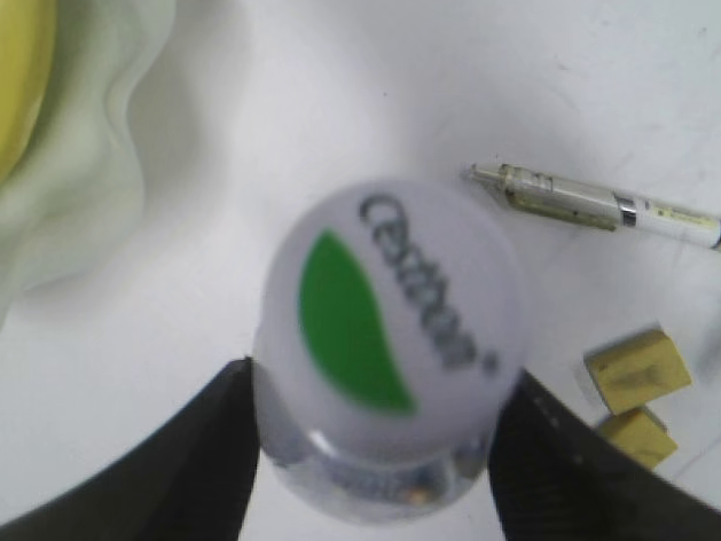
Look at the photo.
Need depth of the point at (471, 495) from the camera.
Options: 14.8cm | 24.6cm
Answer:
24.6cm
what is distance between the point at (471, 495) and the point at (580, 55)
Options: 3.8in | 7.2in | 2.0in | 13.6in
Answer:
7.2in
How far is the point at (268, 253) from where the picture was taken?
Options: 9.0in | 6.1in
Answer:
9.0in
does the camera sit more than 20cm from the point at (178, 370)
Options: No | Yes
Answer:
Yes
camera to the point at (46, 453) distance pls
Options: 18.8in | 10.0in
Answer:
10.0in
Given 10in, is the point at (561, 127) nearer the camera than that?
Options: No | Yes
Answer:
Yes
